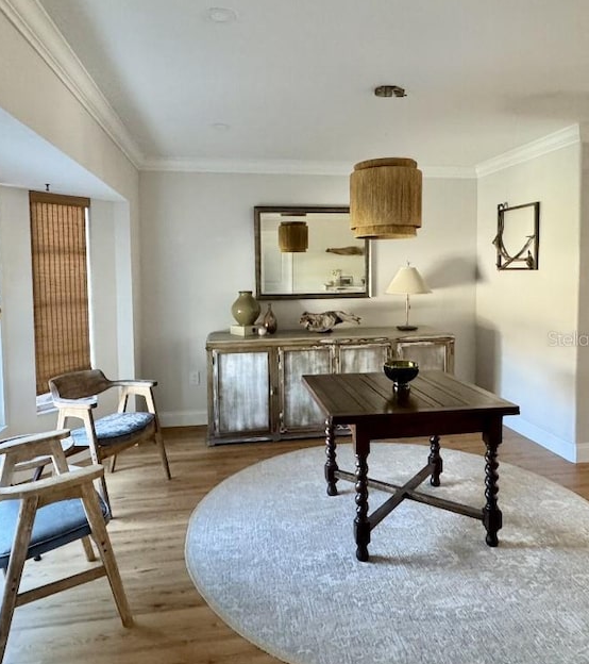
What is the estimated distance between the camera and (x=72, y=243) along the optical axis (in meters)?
4.09

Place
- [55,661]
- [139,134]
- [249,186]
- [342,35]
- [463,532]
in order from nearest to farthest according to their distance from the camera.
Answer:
[55,661]
[342,35]
[463,532]
[139,134]
[249,186]

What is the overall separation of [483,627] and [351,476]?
1.20m

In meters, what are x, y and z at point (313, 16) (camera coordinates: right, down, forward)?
(0.07, -1.25, 2.12)

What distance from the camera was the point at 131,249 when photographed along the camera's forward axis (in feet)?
14.1

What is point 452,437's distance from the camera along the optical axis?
447 centimetres

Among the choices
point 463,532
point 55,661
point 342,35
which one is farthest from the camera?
point 463,532

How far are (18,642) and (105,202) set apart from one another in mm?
3188

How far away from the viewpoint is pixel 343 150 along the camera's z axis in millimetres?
4392

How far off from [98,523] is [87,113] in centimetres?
228

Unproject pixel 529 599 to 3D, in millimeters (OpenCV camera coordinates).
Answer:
(985, 1120, 2211)

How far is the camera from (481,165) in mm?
5023

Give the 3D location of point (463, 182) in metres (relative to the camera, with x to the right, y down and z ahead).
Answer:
(1.64, -1.45, 5.19)

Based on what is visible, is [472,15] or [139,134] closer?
[472,15]

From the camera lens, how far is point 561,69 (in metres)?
2.71

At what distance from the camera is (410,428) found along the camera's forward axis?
2.51 metres

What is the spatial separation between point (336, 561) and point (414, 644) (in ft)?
2.04

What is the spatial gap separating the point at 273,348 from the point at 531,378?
215cm

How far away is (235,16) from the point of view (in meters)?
2.12

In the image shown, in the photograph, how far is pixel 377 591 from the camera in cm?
228

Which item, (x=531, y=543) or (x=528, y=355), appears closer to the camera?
(x=531, y=543)

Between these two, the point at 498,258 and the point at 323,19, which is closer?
the point at 323,19

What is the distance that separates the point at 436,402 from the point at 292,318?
2479 mm
